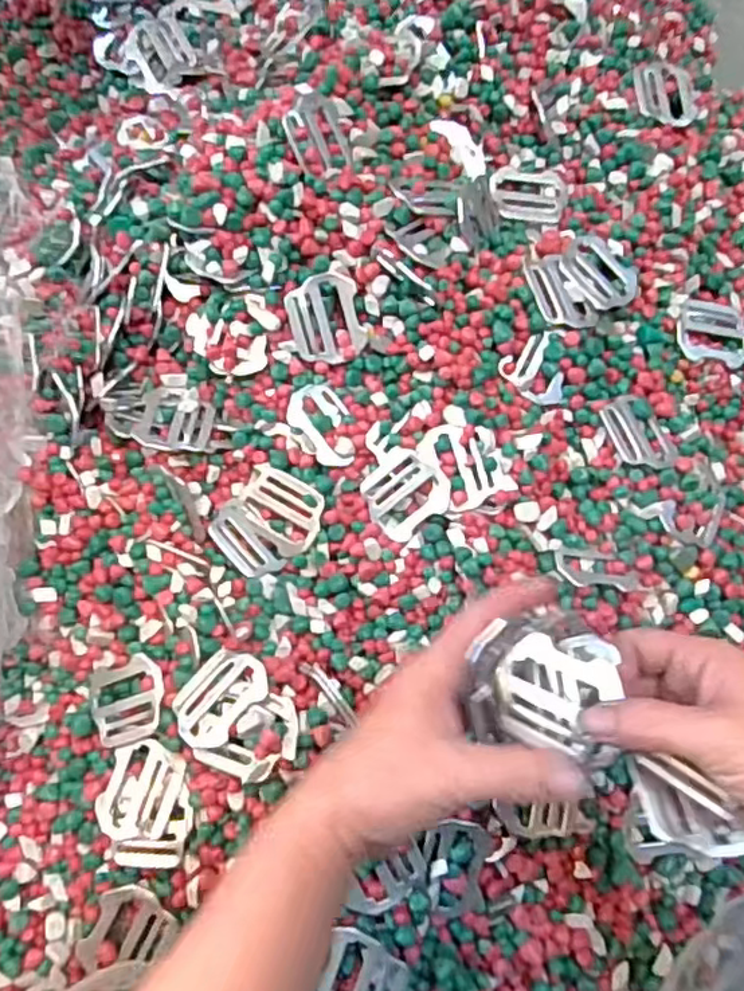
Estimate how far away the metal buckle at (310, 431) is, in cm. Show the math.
Edges: (294, 392), (351, 463)
Physical size ≈ 6.0 cm
Apparent size = sqrt((351 - 294)^2 + (463 - 392)^2) = 91 px
Focal length ≈ 750 px
Depth = focal length * physical size / apparent size = 750 * 6.0 / 91 = 49.5 cm
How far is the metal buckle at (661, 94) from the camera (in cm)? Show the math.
Edges: (664, 62), (664, 125)
Physical size ≈ 4.9 cm
Apparent size = 125 - 62 = 63 px
Depth = focal length * physical size / apparent size = 750 * 4.9 / 63 = 58.3 cm
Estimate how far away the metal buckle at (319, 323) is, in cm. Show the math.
Edges: (315, 275), (337, 364)
Physical size ≈ 6.1 cm
Apparent size = sqrt((337 - 315)^2 + (364 - 275)^2) = 92 px
Depth = focal length * physical size / apparent size = 750 * 6.1 / 92 = 49.7 cm
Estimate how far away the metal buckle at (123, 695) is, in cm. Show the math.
Edges: (134, 654), (134, 742)
Physical size ≈ 5.3 cm
Apparent size = 742 - 654 = 88 px
Depth = focal length * physical size / apparent size = 750 * 5.3 / 88 = 45.2 cm
